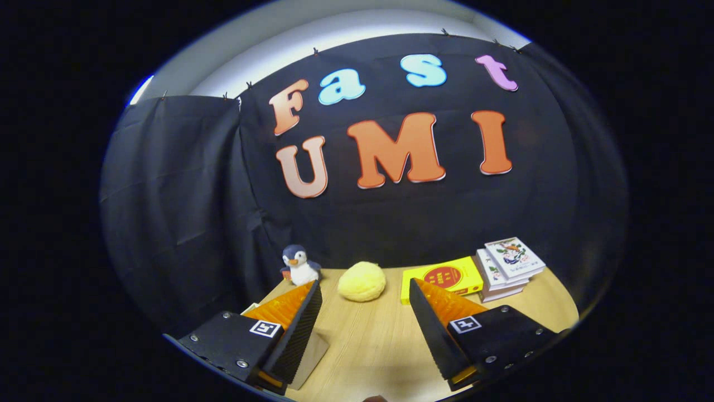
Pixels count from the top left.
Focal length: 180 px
**the spot at pixel [408, 331] vs the spot at pixel [274, 264], which is further away**
The spot at pixel [274, 264].

**Depth of the spot at pixel [364, 100] from the viewer? A rough figure will do.**
About 25 inches.

**From the camera's point of view, how much farther is the spot at pixel [272, 203] than the spot at pixel [379, 255]? A rough figure will do.**
About 6 inches.

